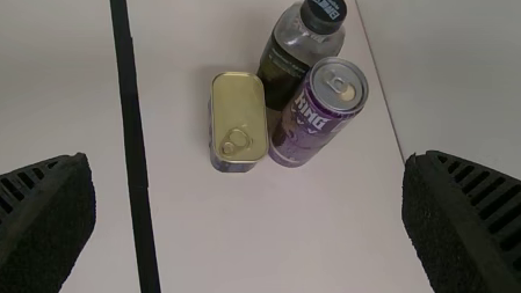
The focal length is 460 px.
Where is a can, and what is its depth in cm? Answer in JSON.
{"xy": [331, 96], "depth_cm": 38.8}
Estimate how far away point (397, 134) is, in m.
0.573
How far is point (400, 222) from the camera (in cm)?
52.9
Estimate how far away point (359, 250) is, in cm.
50.2
